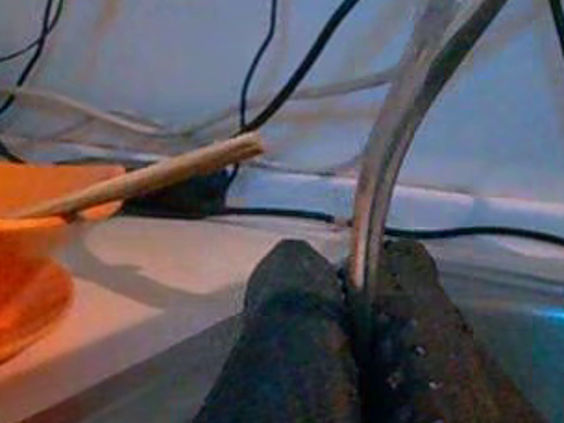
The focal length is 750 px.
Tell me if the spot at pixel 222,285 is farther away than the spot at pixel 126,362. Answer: yes
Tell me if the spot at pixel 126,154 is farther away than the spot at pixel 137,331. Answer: yes
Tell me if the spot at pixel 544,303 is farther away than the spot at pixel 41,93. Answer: no
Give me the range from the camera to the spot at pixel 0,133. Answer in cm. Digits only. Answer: 69.8
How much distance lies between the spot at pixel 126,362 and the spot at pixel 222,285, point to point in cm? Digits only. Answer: 11.8
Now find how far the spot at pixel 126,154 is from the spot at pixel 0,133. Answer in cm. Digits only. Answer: 15.0
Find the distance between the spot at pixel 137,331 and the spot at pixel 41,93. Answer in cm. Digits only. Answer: 39.6
